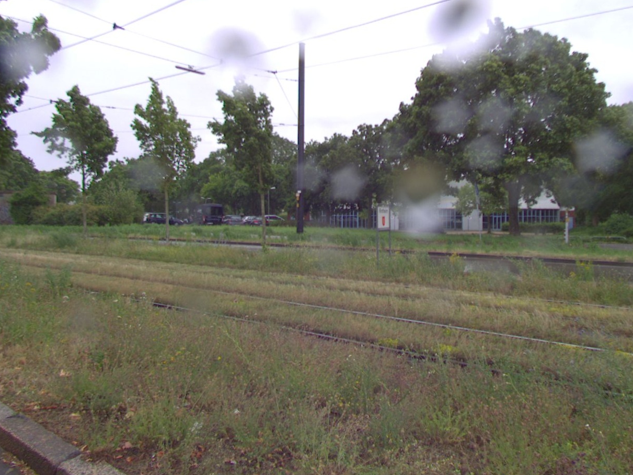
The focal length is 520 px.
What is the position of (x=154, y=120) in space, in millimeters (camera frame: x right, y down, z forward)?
(-6611, -4662, 21242)

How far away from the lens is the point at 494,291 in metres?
10.2

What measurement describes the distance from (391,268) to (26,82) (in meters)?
8.60

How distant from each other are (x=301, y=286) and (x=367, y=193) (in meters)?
41.6

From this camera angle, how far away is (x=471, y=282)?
10.8 m

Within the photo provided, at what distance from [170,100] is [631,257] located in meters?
16.9

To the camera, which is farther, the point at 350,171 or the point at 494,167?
the point at 350,171

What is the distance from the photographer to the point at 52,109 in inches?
930

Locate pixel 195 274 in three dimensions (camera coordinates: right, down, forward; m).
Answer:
(-2.96, 0.87, 12.93)

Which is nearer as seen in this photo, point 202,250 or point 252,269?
point 252,269

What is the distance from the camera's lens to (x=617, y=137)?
2751cm

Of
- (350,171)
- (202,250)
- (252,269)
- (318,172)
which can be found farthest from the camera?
(318,172)

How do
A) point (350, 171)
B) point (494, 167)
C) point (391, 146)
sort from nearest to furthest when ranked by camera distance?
point (494, 167), point (391, 146), point (350, 171)

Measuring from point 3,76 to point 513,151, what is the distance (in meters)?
26.3

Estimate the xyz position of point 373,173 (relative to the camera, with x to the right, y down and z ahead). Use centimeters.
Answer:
(547, -596, 4949)

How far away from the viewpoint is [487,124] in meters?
26.8

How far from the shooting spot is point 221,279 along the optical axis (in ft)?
38.1

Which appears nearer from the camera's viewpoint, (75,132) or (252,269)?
(252,269)

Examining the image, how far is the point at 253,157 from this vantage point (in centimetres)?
1794

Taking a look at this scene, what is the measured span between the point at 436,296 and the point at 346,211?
45587 mm

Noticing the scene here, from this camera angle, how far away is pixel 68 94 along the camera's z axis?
2413 cm

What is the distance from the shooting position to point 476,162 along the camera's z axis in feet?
88.2

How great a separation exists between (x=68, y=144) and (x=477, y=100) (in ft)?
69.0
